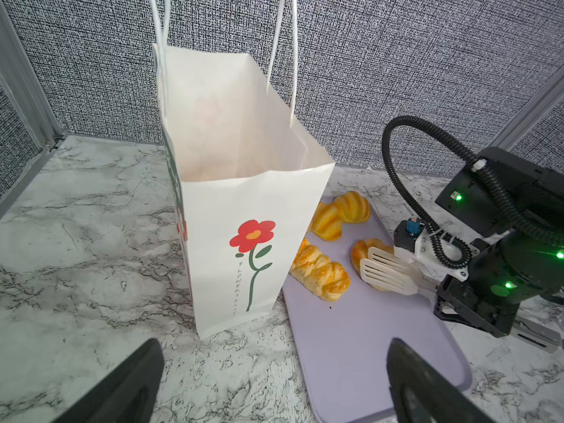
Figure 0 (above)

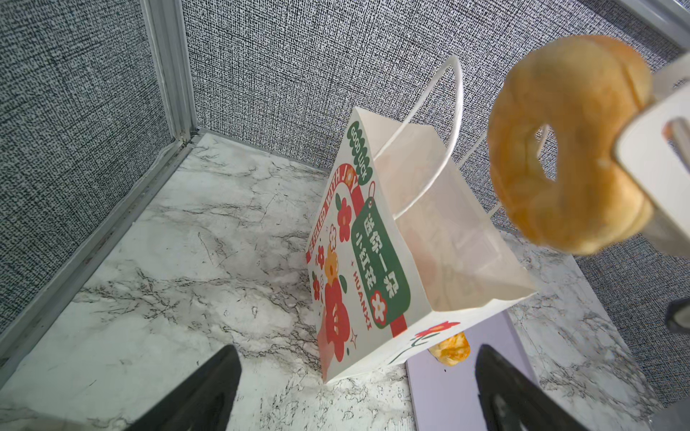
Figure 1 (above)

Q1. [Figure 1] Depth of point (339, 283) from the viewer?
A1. About 27.5 cm.

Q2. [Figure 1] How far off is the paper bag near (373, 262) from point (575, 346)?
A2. The distance is about 62.7 cm.

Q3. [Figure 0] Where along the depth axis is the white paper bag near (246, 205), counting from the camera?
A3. Looks like 15.9 cm.

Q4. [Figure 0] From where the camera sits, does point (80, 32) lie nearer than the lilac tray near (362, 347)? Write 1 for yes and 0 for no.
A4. 0

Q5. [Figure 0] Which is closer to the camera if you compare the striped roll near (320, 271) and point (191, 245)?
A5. Point (191, 245) sits closer.

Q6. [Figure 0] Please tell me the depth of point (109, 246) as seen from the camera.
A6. Somewhere near 35.9 cm.

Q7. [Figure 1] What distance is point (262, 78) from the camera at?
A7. Close to 48.3 cm.

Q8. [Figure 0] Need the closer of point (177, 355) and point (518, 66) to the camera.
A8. The closer one is point (177, 355).

